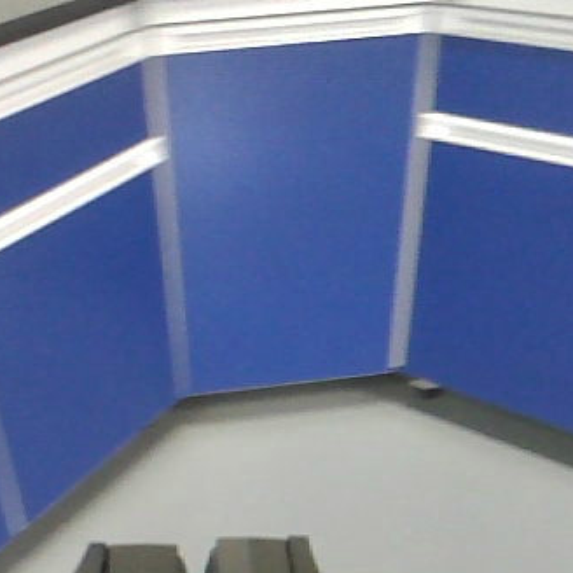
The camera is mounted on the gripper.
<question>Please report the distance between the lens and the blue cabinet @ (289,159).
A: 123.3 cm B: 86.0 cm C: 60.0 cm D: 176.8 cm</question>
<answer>A: 123.3 cm</answer>
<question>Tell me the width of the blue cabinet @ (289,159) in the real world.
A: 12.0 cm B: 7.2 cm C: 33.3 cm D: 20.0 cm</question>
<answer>C: 33.3 cm</answer>
